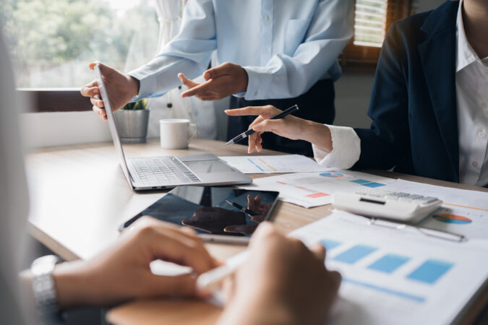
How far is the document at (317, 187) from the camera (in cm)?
90.9
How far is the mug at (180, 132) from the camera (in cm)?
130.7
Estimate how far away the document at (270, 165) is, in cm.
109.9
